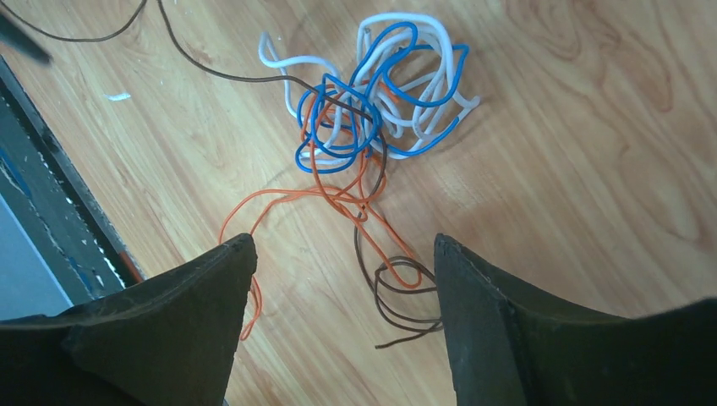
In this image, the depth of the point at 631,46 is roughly 5.1 inches.
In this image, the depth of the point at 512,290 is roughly 3.4 inches.
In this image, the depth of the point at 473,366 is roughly 3.8 inches.
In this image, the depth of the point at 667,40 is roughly 5.0 inches.
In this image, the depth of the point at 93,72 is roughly 11.1 inches.
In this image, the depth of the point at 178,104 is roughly 9.7 inches.
